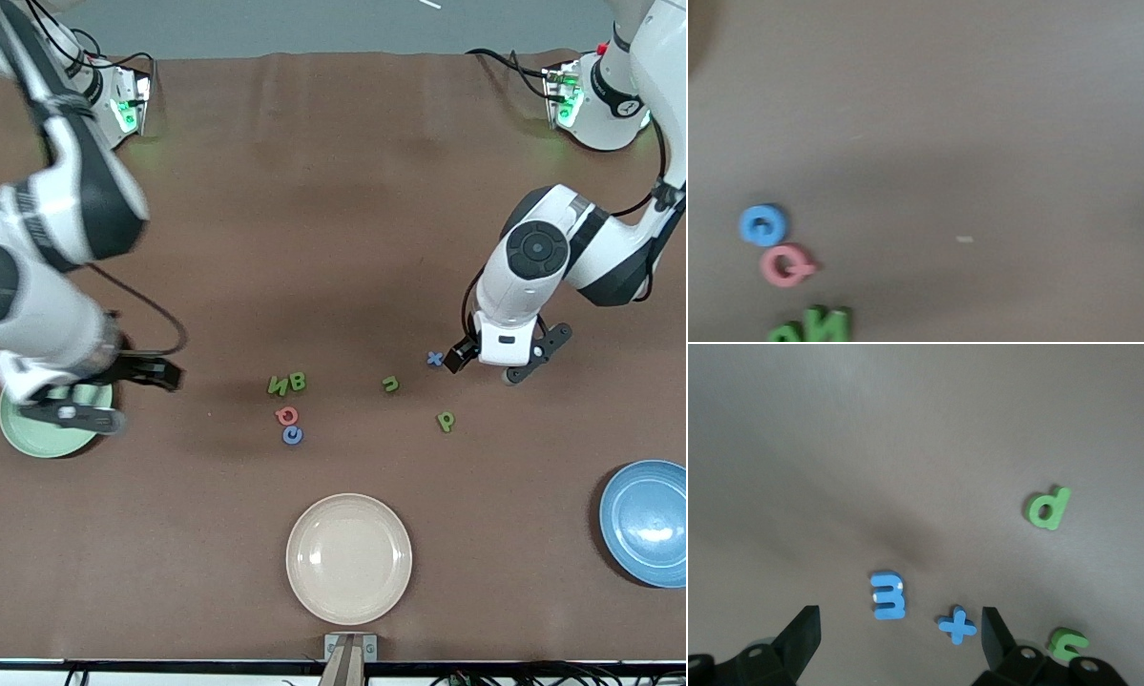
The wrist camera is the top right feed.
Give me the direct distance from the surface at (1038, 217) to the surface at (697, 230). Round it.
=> about 26 cm
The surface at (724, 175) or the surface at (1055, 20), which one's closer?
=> the surface at (1055, 20)
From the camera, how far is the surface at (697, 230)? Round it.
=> about 39 cm
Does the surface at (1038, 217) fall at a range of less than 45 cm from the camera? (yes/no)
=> yes
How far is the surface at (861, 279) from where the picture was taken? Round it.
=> about 37 cm
